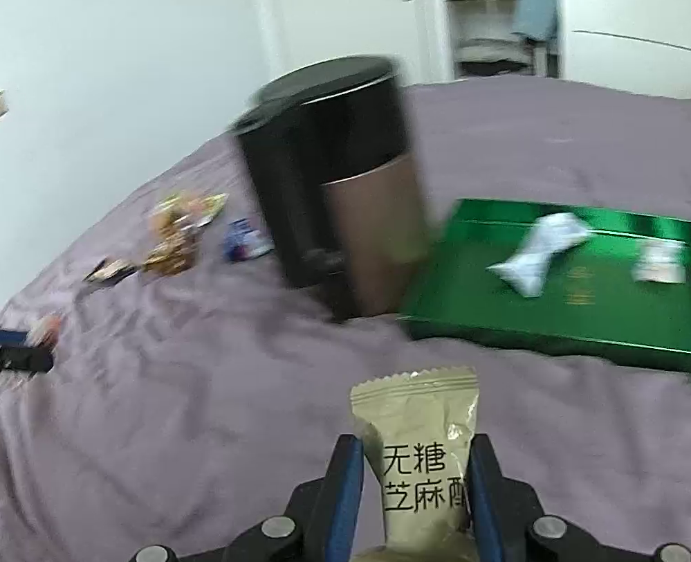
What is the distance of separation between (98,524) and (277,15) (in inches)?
105.90

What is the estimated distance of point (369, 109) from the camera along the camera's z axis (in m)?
0.319

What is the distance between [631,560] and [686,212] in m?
0.555

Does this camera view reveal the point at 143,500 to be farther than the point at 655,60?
No

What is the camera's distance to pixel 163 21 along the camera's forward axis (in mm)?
1659

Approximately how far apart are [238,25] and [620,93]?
6.709ft

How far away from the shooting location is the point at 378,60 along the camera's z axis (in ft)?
1.125

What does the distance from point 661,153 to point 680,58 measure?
1064 millimetres

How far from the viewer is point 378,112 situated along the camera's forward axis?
32.6cm

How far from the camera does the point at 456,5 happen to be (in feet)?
5.180

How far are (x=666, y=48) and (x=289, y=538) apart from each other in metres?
1.841

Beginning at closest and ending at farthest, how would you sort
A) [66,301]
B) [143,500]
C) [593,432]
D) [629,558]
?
[629,558], [593,432], [143,500], [66,301]

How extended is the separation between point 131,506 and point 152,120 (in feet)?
6.158

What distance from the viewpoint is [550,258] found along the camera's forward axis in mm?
428

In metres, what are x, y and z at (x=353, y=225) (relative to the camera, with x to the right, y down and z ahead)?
(0.007, -0.048, 0.372)

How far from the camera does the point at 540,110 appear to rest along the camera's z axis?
850 mm

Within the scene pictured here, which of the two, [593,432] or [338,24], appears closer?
[593,432]

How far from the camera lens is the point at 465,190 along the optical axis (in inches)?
22.54

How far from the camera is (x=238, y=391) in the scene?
345 mm

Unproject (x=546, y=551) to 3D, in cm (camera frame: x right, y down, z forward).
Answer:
(3.4, 4.7, 5.8)

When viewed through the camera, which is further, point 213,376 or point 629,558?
point 213,376

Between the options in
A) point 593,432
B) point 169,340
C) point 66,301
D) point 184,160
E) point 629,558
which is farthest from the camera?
point 184,160

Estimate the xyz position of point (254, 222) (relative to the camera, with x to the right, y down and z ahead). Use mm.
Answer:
(-122, -79, 558)
